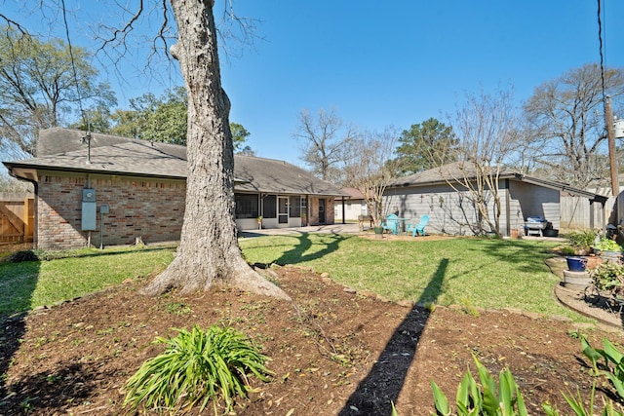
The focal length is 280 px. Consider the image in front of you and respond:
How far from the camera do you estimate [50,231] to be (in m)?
8.66

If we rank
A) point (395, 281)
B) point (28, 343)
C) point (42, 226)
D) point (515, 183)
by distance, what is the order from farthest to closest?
point (515, 183) → point (42, 226) → point (395, 281) → point (28, 343)

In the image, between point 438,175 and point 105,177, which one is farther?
point 438,175

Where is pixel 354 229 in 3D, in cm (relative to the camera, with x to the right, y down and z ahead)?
(258, 130, 1712)

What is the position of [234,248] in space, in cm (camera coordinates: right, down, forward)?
(-118, 62, 429)

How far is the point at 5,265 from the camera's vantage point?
6793 mm

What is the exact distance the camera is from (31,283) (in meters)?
5.19

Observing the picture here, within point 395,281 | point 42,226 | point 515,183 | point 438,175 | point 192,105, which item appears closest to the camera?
point 192,105

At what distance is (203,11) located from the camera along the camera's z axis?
413cm

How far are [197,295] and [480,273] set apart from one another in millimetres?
5587

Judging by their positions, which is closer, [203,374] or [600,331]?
[203,374]

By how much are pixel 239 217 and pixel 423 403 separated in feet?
49.0

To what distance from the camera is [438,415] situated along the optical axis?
1.80 meters

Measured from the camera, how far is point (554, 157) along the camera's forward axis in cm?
2155

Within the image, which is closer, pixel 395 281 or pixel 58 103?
pixel 395 281

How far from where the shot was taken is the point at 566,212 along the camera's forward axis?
1523 centimetres

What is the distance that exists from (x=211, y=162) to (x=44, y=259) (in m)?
6.71

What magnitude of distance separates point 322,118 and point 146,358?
102 feet

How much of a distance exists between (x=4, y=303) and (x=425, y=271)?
7.36 metres

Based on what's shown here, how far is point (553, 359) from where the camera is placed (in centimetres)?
256

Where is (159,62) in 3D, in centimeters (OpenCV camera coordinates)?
(-360, -343, 665)

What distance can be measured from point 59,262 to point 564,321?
10215mm

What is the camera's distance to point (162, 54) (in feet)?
21.6
